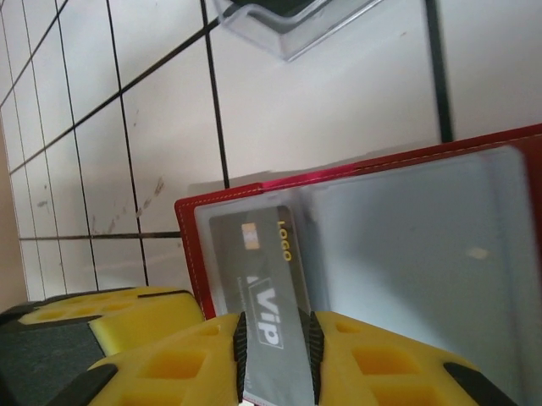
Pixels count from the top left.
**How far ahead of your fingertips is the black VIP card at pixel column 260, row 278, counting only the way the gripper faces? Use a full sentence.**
Along the gripper's pointing direction, the black VIP card at pixel column 260, row 278 lies ahead of the fingertips by 4.4 centimetres.

